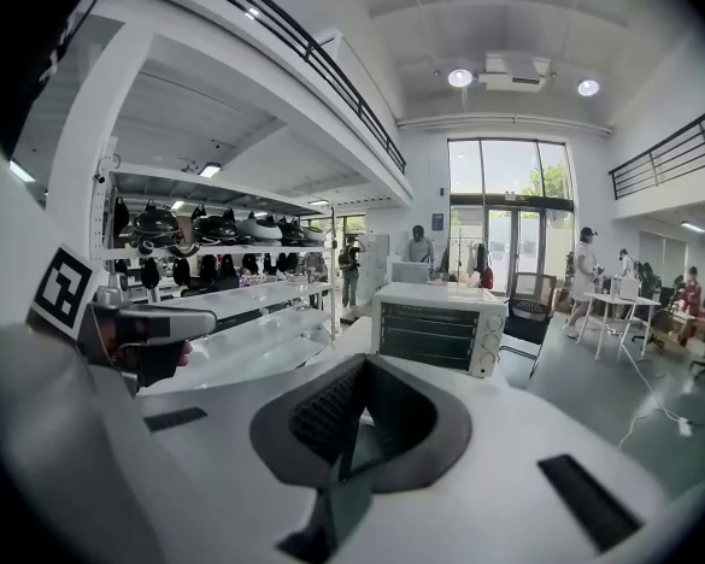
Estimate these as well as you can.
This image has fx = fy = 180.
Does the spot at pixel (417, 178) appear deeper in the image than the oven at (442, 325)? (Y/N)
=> Y
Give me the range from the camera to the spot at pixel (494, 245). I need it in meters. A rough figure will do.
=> 4.0
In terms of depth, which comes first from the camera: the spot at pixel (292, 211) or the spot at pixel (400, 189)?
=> spot at pixel (292, 211)
